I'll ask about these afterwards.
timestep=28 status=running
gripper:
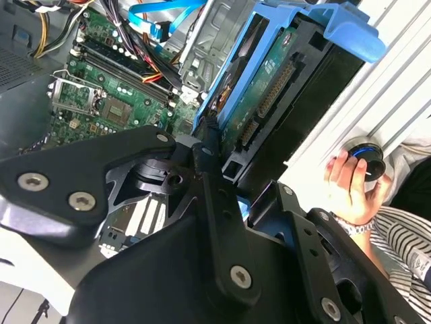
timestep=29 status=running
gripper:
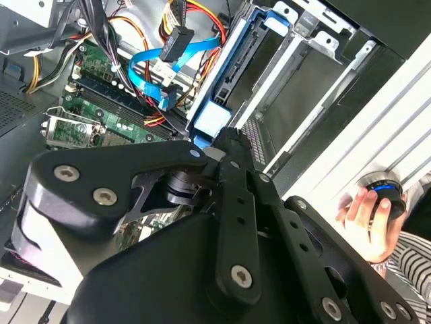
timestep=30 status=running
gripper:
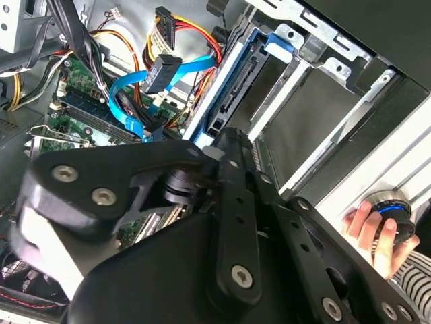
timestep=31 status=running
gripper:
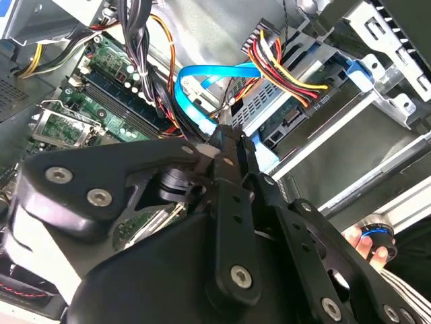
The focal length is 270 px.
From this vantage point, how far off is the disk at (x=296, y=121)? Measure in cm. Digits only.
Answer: 17.9
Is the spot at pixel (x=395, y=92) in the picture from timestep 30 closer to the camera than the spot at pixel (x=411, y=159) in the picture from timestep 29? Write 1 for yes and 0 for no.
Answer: 1
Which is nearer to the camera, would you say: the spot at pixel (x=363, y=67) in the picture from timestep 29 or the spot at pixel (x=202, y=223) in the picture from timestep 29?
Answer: spot at pixel (x=202, y=223) in the picture from timestep 29
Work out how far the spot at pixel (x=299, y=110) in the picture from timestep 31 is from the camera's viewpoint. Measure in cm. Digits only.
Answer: 17.5
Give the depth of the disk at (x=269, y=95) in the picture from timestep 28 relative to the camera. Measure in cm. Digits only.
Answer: 11.8
